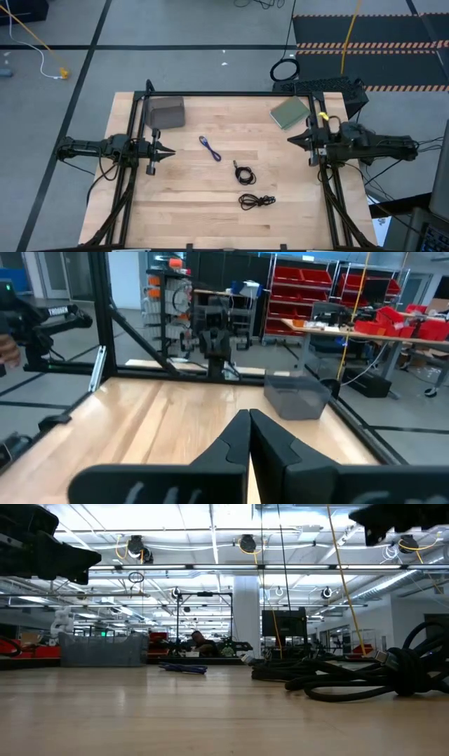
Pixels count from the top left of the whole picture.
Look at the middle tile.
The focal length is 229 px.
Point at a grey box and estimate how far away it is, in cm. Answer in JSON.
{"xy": [297, 400], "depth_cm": 58.4}
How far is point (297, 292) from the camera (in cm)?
395.7
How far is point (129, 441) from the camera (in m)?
0.474
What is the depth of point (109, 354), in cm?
72.7
